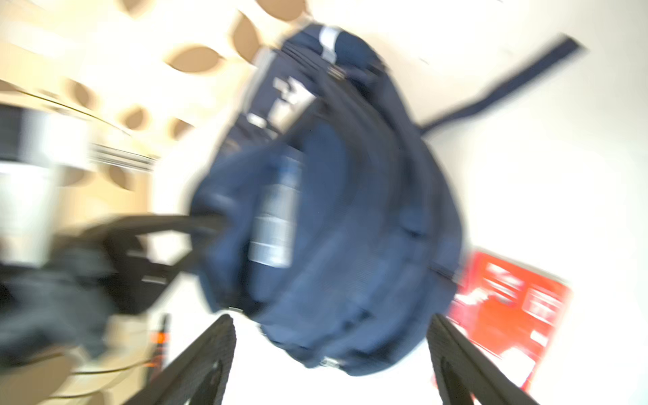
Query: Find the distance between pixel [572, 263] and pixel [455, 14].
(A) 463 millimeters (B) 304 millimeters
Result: (B) 304 millimeters
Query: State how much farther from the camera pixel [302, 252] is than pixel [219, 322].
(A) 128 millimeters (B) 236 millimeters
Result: (A) 128 millimeters
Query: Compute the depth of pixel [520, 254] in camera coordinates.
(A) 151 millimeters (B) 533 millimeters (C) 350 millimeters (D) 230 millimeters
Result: (D) 230 millimeters
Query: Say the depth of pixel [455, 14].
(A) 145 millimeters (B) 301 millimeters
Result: (B) 301 millimeters
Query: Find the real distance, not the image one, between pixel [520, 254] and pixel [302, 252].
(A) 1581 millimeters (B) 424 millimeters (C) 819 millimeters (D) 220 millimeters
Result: (D) 220 millimeters
